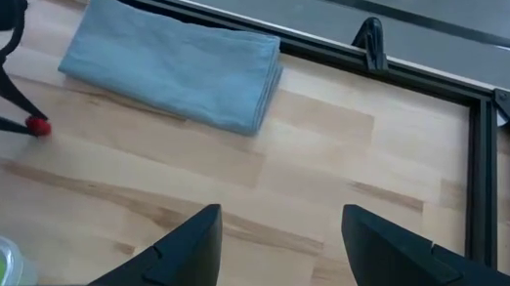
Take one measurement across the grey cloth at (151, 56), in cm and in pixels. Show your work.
Actual span ≈ 24.4 cm
Opposite edges: (75, 36), (275, 89)
Apparent span = √((275 − 75)² + (89 − 36)²) = 207 px
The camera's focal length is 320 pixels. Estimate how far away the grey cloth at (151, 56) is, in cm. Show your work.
Depth = focal length × actual span / apparent span = 320 × 24.4 / 207 = 37.7 cm
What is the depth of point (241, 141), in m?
0.360
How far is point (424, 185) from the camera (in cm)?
35.8
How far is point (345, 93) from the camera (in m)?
0.397
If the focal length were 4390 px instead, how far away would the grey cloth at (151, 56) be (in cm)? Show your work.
Depth = focal length × actual span / apparent span = 4390 × 24.4 / 207 = 517.5 cm
